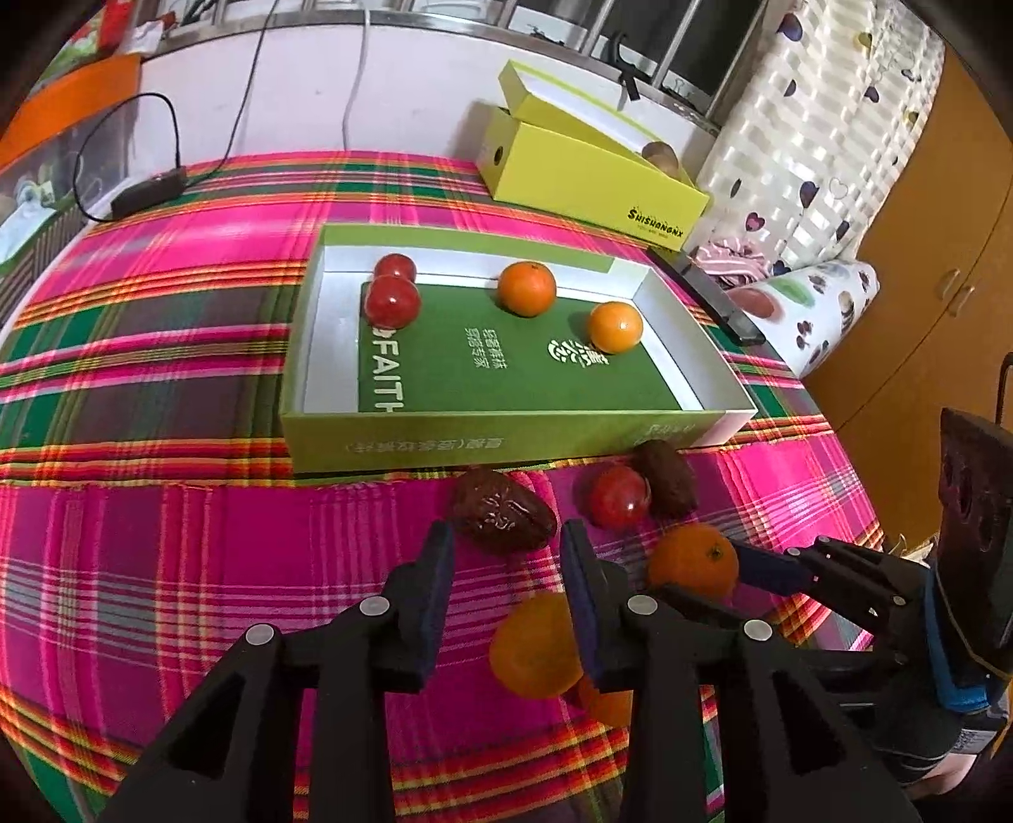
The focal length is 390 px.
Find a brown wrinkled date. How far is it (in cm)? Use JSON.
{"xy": [494, 509], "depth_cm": 13.3}
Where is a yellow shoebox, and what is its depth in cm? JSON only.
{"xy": [561, 152], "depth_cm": 33.3}
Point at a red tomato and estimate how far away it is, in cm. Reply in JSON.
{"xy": [392, 304], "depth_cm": 18.4}
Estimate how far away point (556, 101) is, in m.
0.374
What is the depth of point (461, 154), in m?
0.486
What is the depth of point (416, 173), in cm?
37.9
